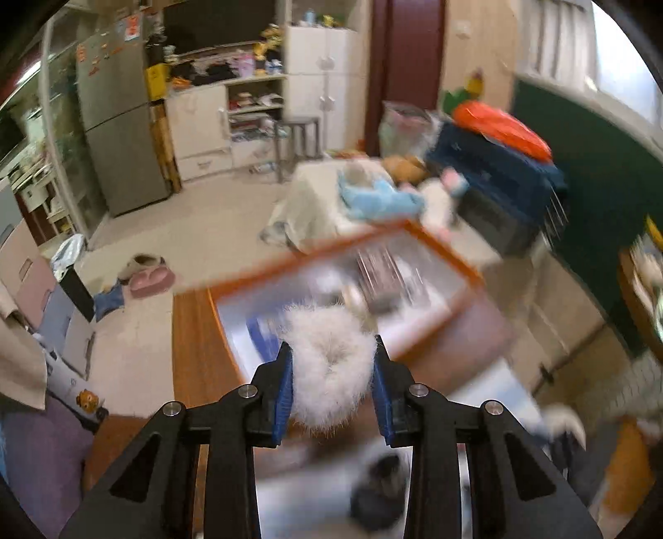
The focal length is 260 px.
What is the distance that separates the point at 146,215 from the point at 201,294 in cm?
165.7

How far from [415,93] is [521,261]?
1207 mm

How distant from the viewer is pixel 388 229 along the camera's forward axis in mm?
294

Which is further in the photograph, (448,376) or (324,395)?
(448,376)

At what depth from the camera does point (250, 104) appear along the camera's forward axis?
1.497 meters

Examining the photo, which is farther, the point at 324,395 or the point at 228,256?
the point at 228,256

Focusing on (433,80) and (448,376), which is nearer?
(448,376)

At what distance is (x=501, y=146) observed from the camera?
19.29 inches

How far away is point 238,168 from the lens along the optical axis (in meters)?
1.754

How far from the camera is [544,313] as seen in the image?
0.753 m

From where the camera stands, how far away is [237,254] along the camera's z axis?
1.142 meters

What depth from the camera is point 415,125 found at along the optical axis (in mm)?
757

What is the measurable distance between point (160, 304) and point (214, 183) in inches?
45.33

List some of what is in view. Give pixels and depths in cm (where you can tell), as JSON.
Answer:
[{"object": "white fluffy ring", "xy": [332, 373]}, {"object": "orange box", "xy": [332, 265], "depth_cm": 27.2}]

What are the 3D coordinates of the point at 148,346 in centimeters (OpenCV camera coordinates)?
(-68.9, 26.6, 76.6)

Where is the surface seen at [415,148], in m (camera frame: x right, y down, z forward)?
(0.323, -0.480, 0.827)

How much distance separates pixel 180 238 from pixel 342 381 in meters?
1.431

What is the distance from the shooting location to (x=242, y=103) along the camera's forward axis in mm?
1466
